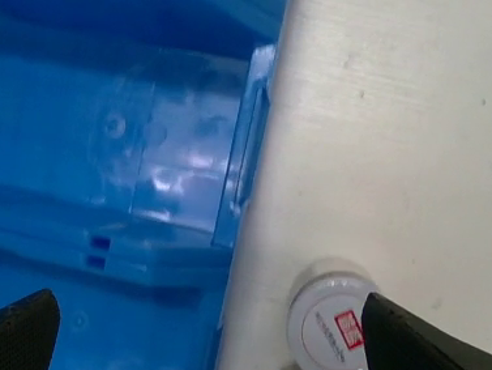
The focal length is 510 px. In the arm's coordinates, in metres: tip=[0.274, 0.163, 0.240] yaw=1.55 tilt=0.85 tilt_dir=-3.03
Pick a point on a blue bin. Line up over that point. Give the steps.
Blue bin: at (54, 101)
Going straight down, the gripper lands at: (269, 253)
Error right in the picture: about -0.163 m
Error up in the picture: about 0.113 m
Picture right, in the arm's axes = (cos(yaw), sin(yaw)) = (cos(1.55), sin(1.55)) = (0.021, 1.000)
Picture up, in the arm's axes = (-sin(yaw), cos(yaw)) = (-1.000, 0.021)
Move = error right * picture right + error up * picture up = -0.163 * (0.021, 1.000) + 0.113 * (-1.000, 0.021) = (-0.116, -0.161) m
Target = tip + move = (0.274, 0.163) + (-0.116, -0.161) = (0.158, 0.002) m
Distance to move = sqrt((-0.116)^2 + (-0.161)^2) = 0.198 m
Lined up before the move (within 0.02 m)? 0.198 >= 0.02, so no
